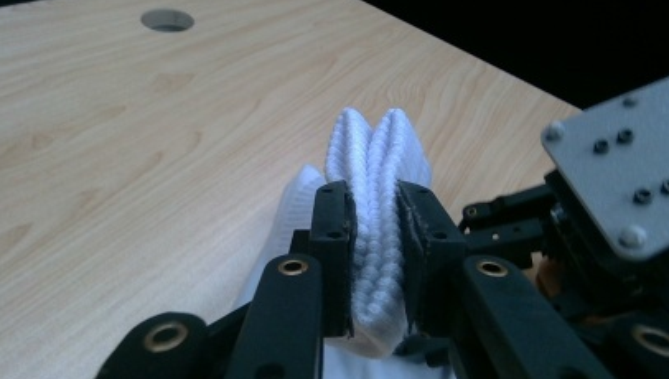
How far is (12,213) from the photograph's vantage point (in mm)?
200

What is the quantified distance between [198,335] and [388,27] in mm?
473

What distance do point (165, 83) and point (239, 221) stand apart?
0.156 meters

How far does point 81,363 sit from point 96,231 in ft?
0.238

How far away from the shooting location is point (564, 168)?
122 millimetres

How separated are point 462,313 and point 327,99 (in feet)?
0.921

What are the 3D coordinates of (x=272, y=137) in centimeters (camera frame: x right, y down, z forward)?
(-4.8, -4.1, 28.2)

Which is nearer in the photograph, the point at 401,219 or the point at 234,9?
the point at 401,219

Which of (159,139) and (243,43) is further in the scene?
(243,43)

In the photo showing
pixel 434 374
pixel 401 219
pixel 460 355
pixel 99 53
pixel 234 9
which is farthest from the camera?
pixel 234 9

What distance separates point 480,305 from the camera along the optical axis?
0.205 feet

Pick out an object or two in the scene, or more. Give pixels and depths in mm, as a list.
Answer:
- ribbed cuff [369, 159]: 129 mm

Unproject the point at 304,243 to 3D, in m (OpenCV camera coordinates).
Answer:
(-0.008, 0.014, 0.090)

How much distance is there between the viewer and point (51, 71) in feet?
0.924

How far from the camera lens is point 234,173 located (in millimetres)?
250

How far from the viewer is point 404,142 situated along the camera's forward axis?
0.134 meters

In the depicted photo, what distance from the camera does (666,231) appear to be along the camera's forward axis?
10.2 centimetres

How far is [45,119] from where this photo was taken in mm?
249
